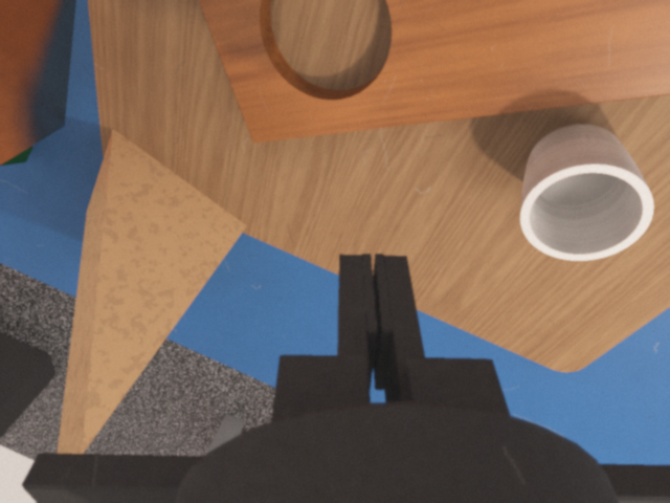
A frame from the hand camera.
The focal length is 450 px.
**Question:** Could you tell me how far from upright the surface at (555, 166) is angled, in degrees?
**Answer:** Roughly 1 degree

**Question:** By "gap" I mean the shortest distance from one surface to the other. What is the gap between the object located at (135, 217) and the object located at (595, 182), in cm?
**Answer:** Roughly 14 centimeters

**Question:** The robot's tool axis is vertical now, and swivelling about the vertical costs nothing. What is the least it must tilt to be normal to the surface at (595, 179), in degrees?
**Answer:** Roughly 0 degrees

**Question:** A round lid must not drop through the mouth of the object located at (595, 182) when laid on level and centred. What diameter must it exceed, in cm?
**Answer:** Roughly 3 centimeters

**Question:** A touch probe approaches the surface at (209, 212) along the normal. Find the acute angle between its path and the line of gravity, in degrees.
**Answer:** Roughly 90 degrees

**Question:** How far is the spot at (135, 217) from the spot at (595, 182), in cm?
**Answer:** Roughly 20 centimeters

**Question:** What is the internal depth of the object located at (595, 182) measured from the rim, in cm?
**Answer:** Roughly 3 centimeters

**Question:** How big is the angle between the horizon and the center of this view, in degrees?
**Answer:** Roughly 46 degrees

